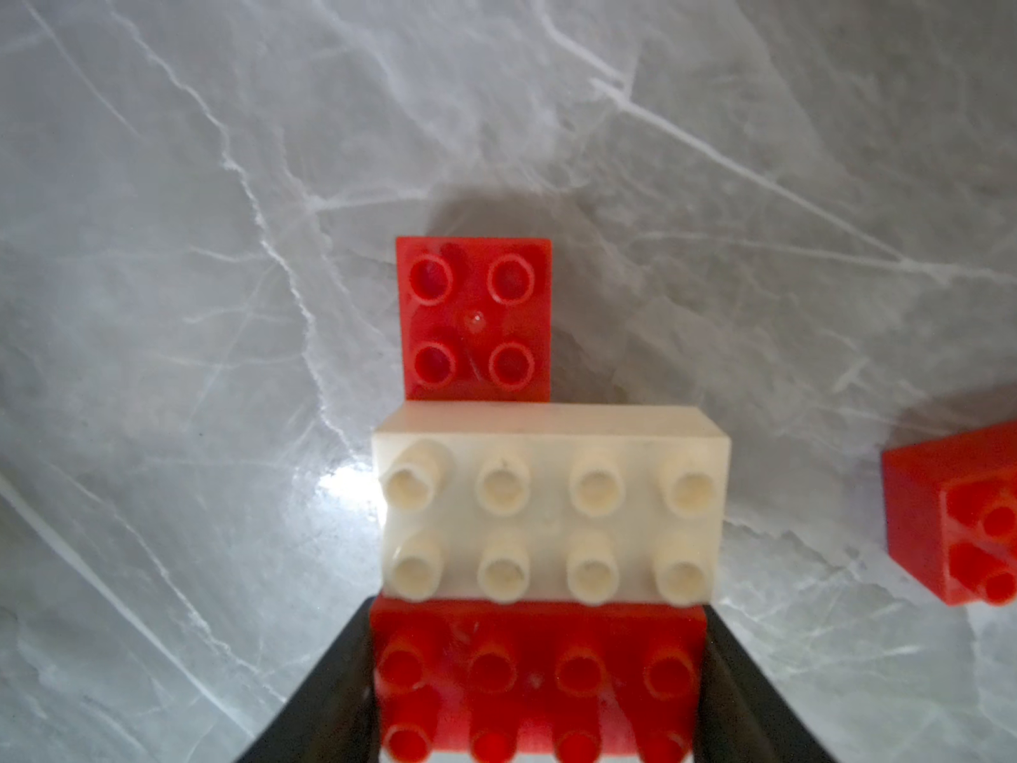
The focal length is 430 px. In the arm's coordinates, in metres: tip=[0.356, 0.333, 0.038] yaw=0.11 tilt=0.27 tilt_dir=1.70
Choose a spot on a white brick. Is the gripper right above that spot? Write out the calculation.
White brick: pixel (559, 501)
Where the gripper would land: (543, 624)
Offset right in the image ≈ 0.003 m
Offset up in the image ≈ 0.033 m
Image right, in the arm's axes = (cos(yaw), sin(yaw)) = (cos(0.11), sin(0.11)) = (0.994, 0.110)
Image up, in the arm's axes = (-sin(yaw), cos(yaw)) = (-0.110, 0.994)
Move = offset right × image right + offset up × image up = 0.003 × (0.994, 0.110) + 0.033 × (-0.110, 0.994) = (-0.001, 0.033) m
New position = tip + move = (0.356, 0.333) + (-0.001, 0.033) = (0.355, 0.366) m
Length of the move = √((-0.001)² + 0.033²) = 0.033 m
Lined up (within 0.02 m)? 0.033 ≥ 0.02, so no
